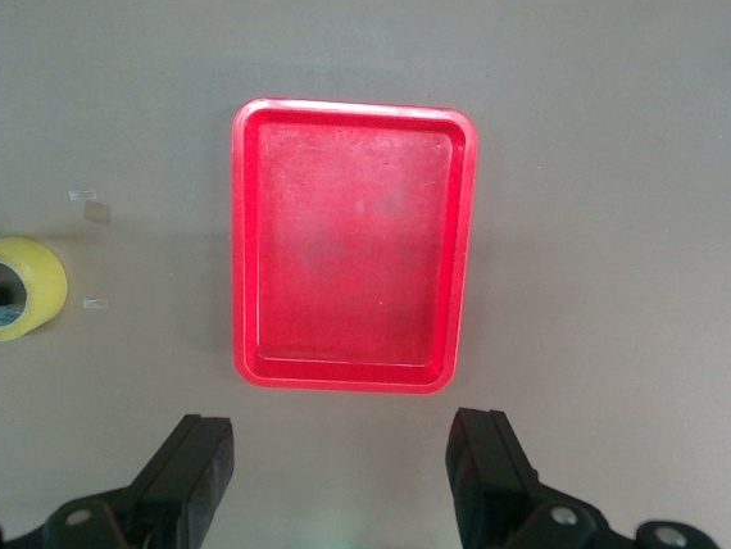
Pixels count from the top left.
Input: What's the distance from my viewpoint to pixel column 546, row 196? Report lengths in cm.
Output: ~57.2 cm
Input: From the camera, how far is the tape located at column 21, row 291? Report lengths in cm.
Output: ~60.3 cm
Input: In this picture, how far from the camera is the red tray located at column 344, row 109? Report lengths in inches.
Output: ~20.8 in
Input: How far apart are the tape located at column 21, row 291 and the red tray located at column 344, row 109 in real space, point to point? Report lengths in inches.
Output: ~17.6 in
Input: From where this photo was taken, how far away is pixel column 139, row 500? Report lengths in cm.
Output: ~15.9 cm
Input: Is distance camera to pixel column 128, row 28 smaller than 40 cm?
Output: no
